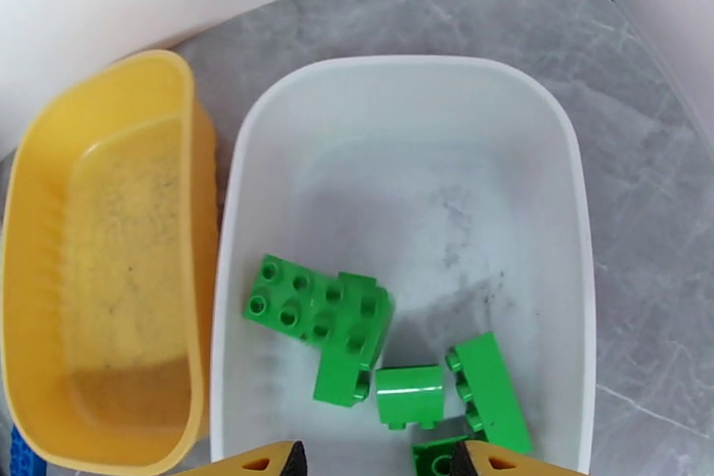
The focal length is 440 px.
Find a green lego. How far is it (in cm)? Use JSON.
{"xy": [410, 392], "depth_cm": 19.4}
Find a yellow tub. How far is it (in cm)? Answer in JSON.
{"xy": [112, 236], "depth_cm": 26.0}
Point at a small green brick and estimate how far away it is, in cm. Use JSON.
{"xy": [430, 458], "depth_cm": 19.8}
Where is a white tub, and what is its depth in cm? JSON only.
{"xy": [427, 174], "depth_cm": 24.9}
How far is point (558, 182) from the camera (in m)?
0.193
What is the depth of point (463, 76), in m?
0.203
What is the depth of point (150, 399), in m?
0.231
